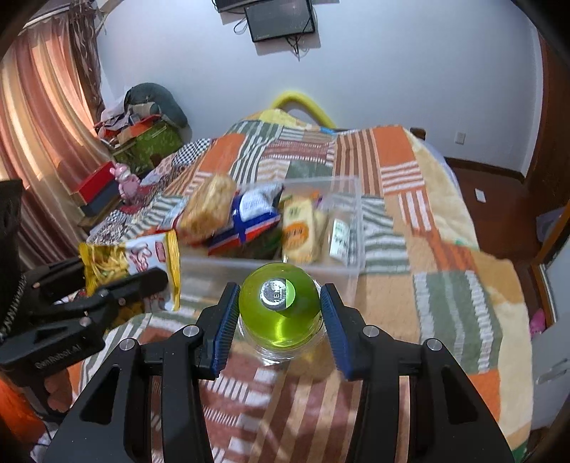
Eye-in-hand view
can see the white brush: no
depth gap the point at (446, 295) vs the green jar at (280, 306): 75 millimeters
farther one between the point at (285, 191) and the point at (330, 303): the point at (285, 191)
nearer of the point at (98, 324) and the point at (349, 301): the point at (98, 324)
